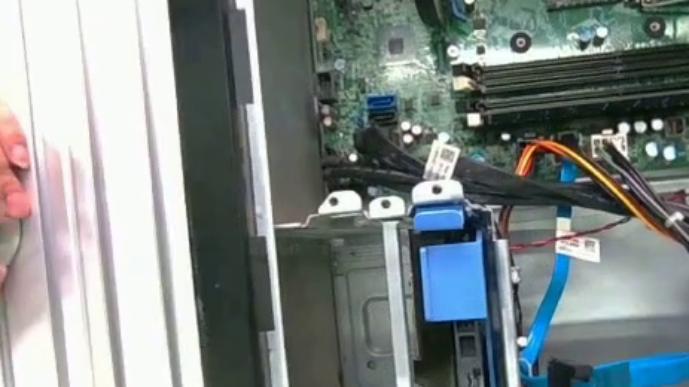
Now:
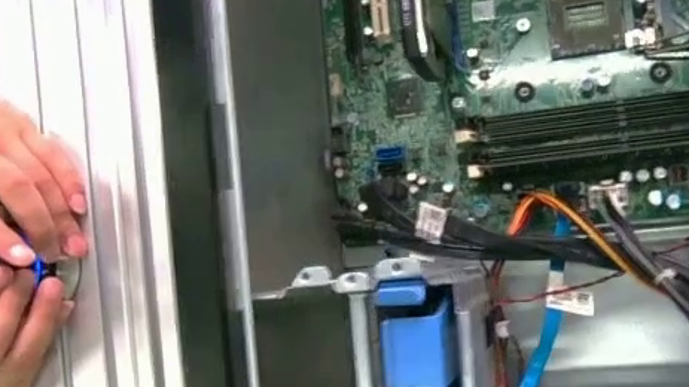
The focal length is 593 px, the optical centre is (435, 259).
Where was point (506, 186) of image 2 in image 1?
[504, 136]
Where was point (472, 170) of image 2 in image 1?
[471, 118]
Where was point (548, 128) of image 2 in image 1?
[546, 78]
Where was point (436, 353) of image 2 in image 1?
[479, 280]
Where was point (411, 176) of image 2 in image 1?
[405, 125]
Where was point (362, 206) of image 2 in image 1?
[353, 156]
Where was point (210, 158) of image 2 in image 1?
[229, 68]
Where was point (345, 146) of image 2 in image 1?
[334, 94]
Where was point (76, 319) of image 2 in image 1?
[16, 287]
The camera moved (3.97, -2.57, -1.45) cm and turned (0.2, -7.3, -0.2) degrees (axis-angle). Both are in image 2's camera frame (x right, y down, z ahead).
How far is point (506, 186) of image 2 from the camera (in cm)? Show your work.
In image 1: (504, 136)
Lens distortion: small
Without the rotation = (504, 136) rotated by (-0.2, 7.3, 0.2) degrees = (583, 136)
Disparity in x = 583 - 506 = 77 px
Pixels from centre = 583 - 435 = 148 px
Depth = (focal length * move right - pixels from centre * move ahead) / disparity = (593 * 3.97 - 148 * (-1.45)) / 77 = (2354.21 - (-214.6)) / 77 = 2568.81 / 77 = 33.4 cm
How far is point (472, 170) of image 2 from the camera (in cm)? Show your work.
In image 1: (471, 118)
Lens distortion: small
Without the rotation = (471, 118) rotated by (-0.2, 7.3, 0.2) degrees = (548, 118)
Disparity in x = 548 - 472 = 76 px
Pixels from centre = 548 - 435 = 113 px
Depth = (focal length * move right - pixels from centre * move ahead) / disparity = (593 * 3.97 - 113 * (-1.45)) / 76 = (2354.21 - (-163.85)) / 76 = 2518.06 / 76 = 33.1 cm
